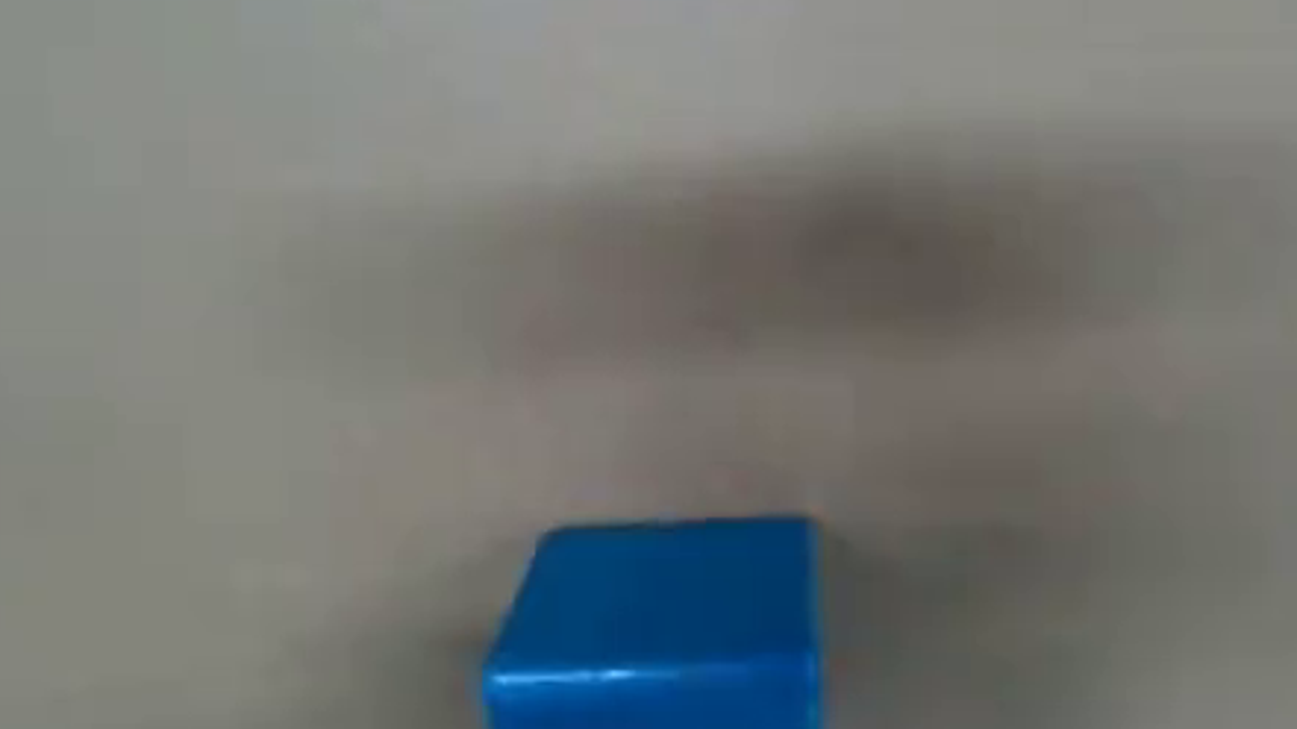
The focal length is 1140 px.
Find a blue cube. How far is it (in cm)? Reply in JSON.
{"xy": [651, 671], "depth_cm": 16.3}
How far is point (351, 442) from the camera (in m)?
0.205
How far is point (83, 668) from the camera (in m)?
0.224
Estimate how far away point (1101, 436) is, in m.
0.203
